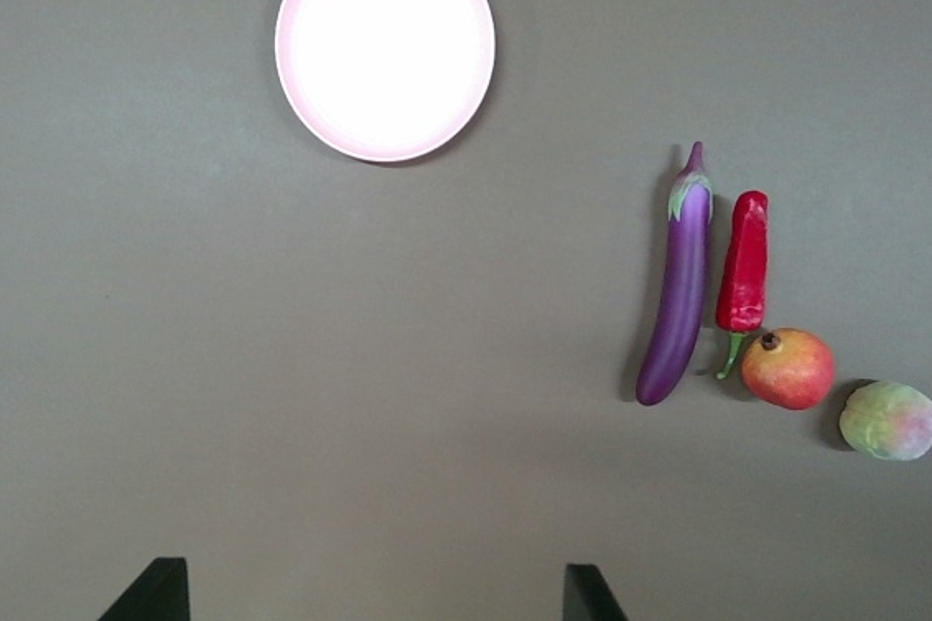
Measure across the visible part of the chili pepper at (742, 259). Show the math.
True span: about 15.2 cm
Edge pixels: (739, 350), (745, 192)
Span in the image = sqrt((745 - 739)^2 + (350 - 192)^2) = 158 px
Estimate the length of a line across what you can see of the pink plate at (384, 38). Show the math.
True span: about 19.7 cm
Edge pixels: (277, 59), (493, 59)
Span in the image = 493 - 277 = 216 px
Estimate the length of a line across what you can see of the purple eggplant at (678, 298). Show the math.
True span: about 22.6 cm
Edge pixels: (661, 400), (702, 162)
Span in the image = sqrt((702 - 661)^2 + (400 - 162)^2) = 242 px
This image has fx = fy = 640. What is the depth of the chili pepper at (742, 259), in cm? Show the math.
Depth = focal length * true span / span in the image = 640 * 15.2 / 158 = 61.6 cm
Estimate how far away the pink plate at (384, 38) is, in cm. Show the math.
Depth = focal length * true span / span in the image = 640 * 19.7 / 216 = 58.4 cm
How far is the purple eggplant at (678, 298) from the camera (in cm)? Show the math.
Depth = focal length * true span / span in the image = 640 * 22.6 / 242 = 59.8 cm
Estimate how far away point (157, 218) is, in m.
0.63
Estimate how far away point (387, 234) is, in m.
0.63
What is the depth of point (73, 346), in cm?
65.4
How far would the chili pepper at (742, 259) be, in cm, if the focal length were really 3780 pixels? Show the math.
Depth = focal length * true span / span in the image = 3780 * 15.2 / 158 = 363.6 cm
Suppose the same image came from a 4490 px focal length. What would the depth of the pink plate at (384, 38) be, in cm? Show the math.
Depth = focal length * true span / span in the image = 4490 * 19.7 / 216 = 409.5 cm
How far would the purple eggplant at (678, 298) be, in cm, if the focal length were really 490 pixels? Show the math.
Depth = focal length * true span / span in the image = 490 * 22.6 / 242 = 45.8 cm
